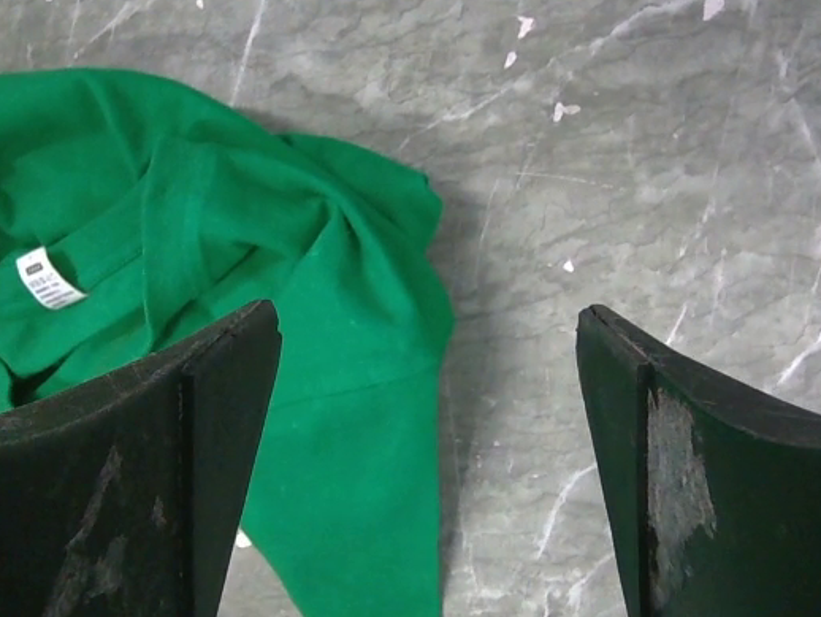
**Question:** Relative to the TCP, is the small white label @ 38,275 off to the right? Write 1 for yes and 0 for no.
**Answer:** 0

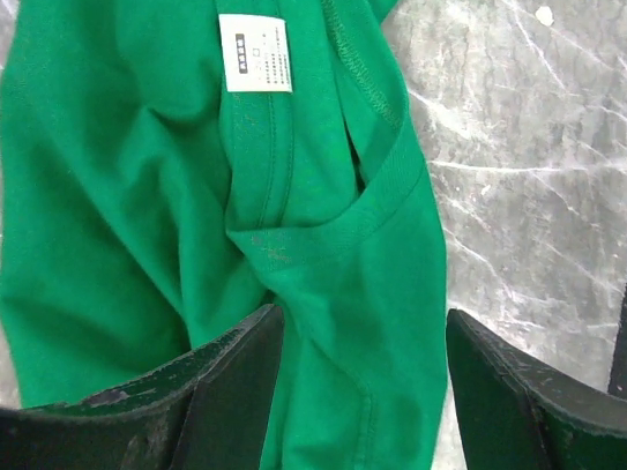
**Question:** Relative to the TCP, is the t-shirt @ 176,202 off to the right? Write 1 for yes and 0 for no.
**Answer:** 0

